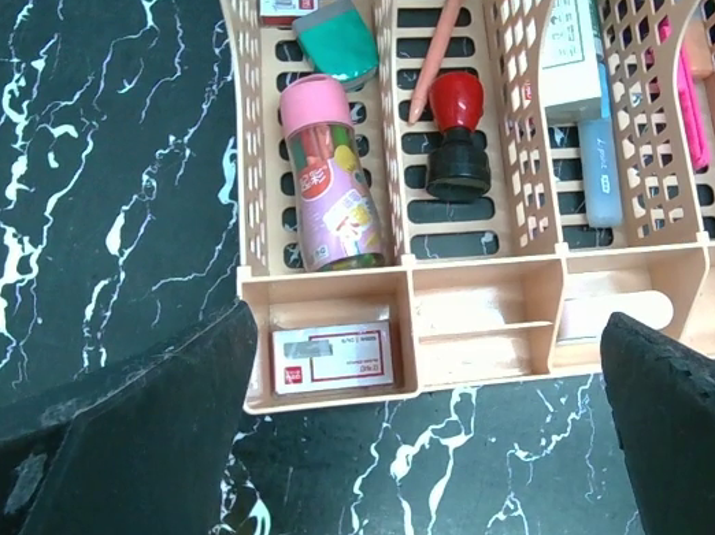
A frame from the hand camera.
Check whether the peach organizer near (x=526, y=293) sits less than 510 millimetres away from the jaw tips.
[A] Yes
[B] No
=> A
